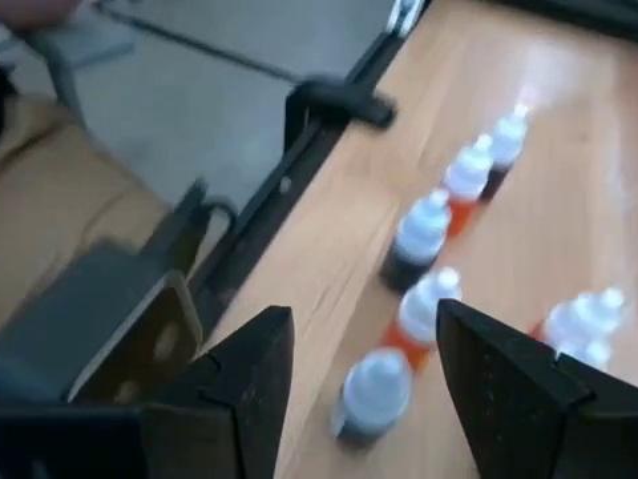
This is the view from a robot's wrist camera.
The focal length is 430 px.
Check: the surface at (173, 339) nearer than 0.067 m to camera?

No.

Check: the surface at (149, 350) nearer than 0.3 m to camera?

Yes.

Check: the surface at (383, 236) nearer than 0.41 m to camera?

Yes.

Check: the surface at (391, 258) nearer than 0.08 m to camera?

No.

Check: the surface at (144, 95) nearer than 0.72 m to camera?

No.

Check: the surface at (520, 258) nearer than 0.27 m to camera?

Yes.

